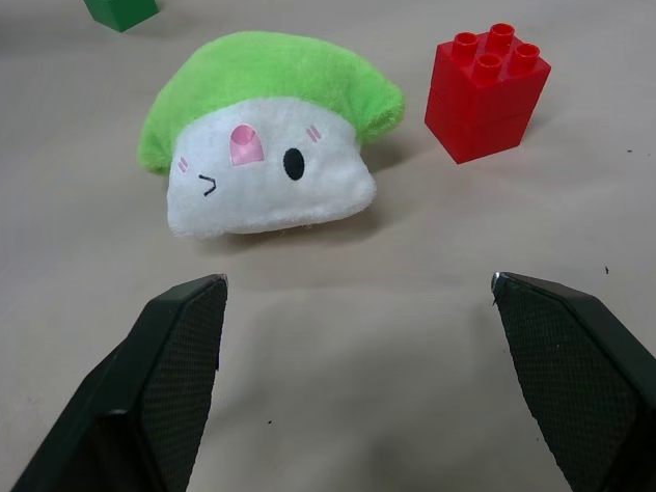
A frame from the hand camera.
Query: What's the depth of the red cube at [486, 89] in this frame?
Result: 0.152 metres
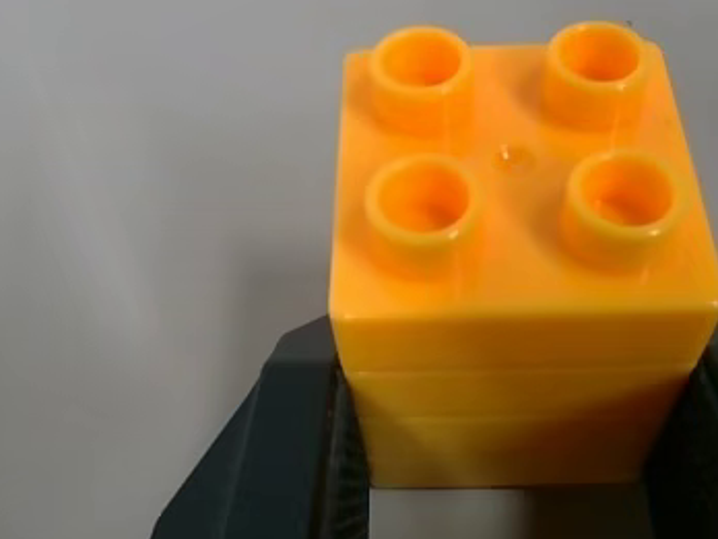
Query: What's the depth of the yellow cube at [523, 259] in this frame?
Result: 0.070 metres
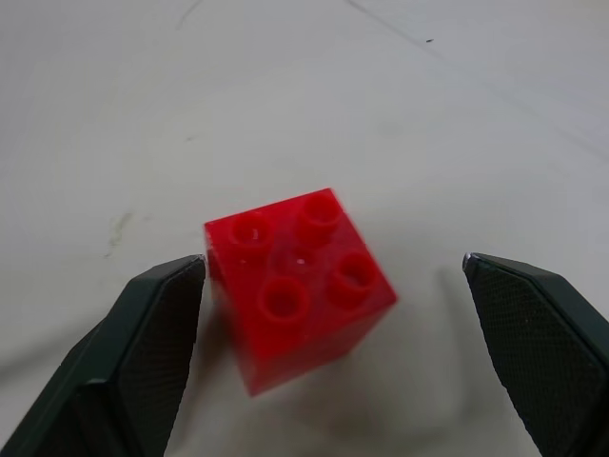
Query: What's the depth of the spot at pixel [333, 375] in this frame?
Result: 0.094 metres
